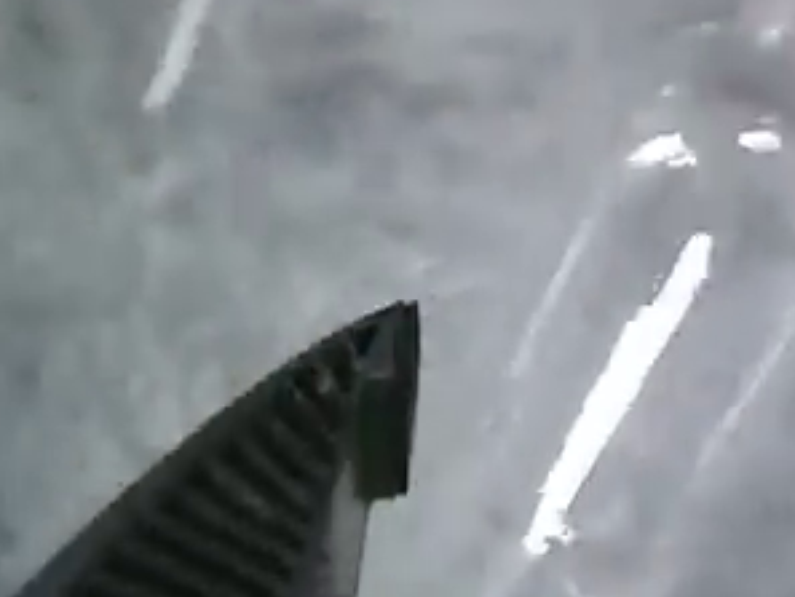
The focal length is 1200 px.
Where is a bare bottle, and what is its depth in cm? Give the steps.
Pixel: (659, 285)
Endpoints: (558, 269), (768, 375)
Size in pixels = √((768 - 558)² + (375 - 269)²) = 235 px
Actual size ≈ 3.5 cm
Depth = focal length · actual size / size in pixels = 1200 · 3.5 / 235 = 17.9 cm
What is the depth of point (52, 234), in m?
0.188
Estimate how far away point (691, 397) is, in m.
0.183
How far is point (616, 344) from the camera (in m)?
0.182
